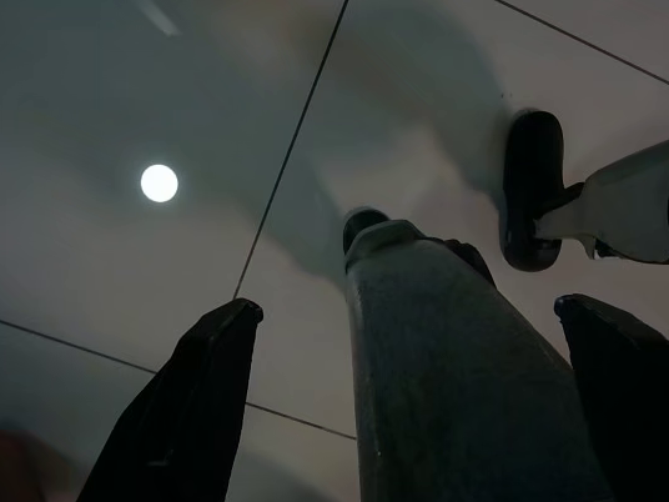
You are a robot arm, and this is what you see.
> Camera distance of the point at <569, 160>? Report lengths in inches.
Around 24.8 inches.
> Camera distance of the point at <572, 340>? Report lengths in inches.
Around 4.1 inches.
> Camera distance of the point at <244, 226>? Report lengths in inches.
Around 24.7 inches.
